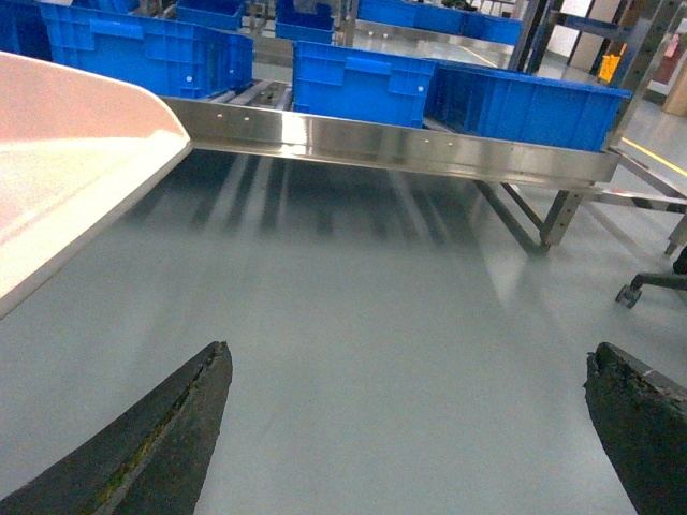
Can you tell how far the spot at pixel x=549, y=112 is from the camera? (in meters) Approx. 1.033 m
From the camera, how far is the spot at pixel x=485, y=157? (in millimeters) Approx. 1025 mm
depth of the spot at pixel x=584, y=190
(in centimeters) Approx. 111.3 cm
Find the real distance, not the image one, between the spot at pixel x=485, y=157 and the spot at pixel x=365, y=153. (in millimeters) Approx. 291 mm
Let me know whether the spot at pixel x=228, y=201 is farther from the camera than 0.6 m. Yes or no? Yes
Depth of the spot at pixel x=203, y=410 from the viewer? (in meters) Approx. 0.088 m
